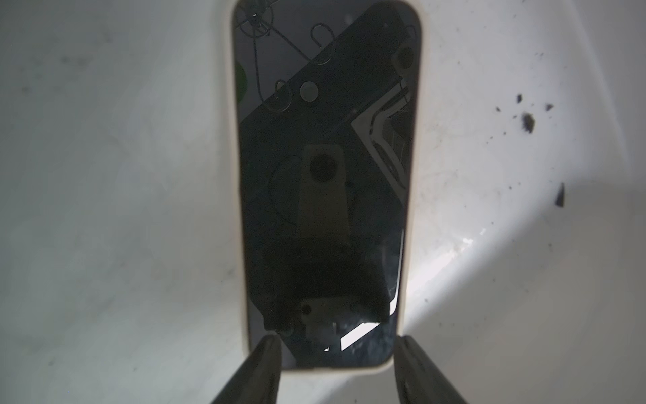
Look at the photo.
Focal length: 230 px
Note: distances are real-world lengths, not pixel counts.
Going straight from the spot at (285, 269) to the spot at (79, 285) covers 3.6in.
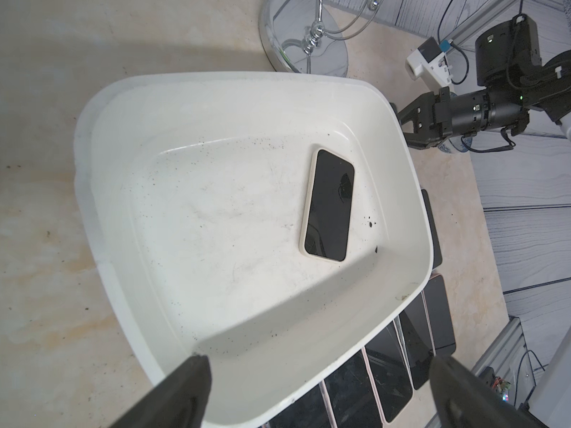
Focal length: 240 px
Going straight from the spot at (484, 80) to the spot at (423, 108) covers 3.1in.
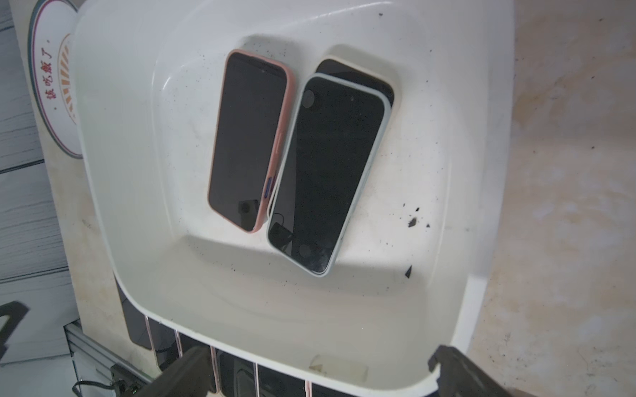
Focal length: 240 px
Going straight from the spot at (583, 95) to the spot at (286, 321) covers 10.2in.
